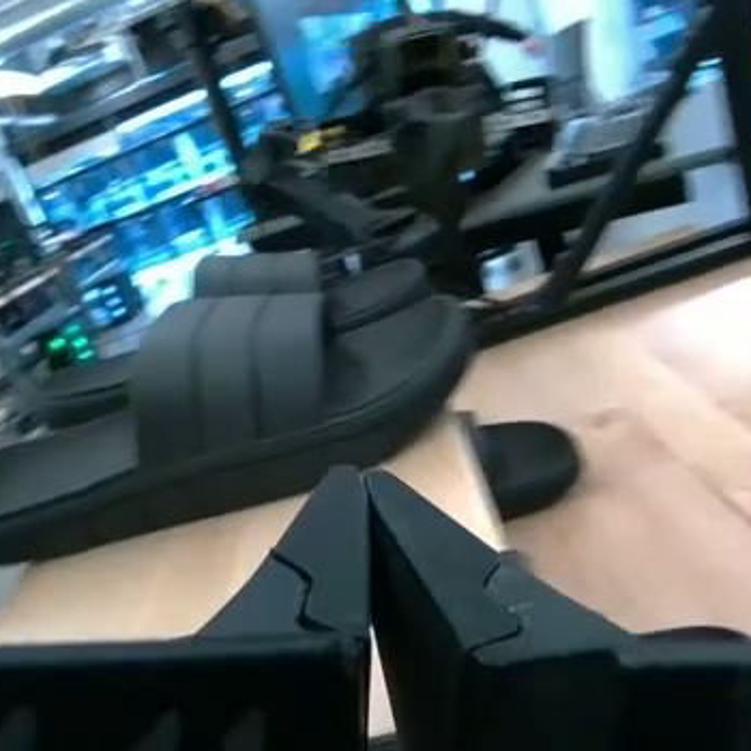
[request] What does the ribbed strap at (x=230, y=355) measure across?
(a) 40 millimeters
(b) 76 millimeters
[reply] b
[request] How far away from the viewer does the ribbed strap at (x=230, y=355) sit?
(a) 270 millimeters
(b) 846 millimeters
(c) 478 millimeters
[reply] a
